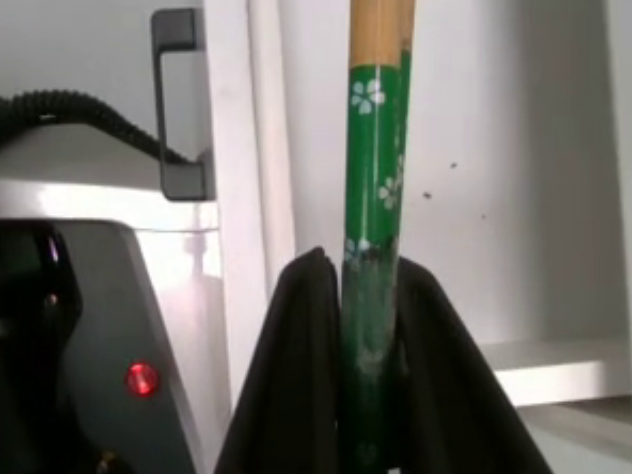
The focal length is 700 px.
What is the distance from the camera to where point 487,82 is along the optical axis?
17.48 inches

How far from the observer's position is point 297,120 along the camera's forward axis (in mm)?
436

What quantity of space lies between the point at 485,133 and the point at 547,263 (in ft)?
0.298

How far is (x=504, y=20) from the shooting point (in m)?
0.446

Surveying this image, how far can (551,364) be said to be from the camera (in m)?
0.311

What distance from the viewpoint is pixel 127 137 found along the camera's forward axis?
57.5 cm

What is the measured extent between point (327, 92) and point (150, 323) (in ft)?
0.770

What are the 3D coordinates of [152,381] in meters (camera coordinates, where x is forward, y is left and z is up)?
(0.538, 0.128, -0.113)

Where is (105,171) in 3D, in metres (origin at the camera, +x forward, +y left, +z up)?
(0.553, 0.166, 0.051)

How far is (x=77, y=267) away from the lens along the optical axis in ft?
1.781

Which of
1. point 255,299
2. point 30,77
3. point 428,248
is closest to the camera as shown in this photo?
point 255,299

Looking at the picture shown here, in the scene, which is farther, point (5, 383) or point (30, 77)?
point (30, 77)

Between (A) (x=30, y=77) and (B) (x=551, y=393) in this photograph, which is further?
(A) (x=30, y=77)

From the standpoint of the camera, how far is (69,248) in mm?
544

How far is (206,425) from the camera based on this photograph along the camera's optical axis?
0.545 m

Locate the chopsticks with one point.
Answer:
(376, 82)

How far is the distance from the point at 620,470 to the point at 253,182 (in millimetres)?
194

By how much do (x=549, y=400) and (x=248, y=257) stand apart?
5.92 inches
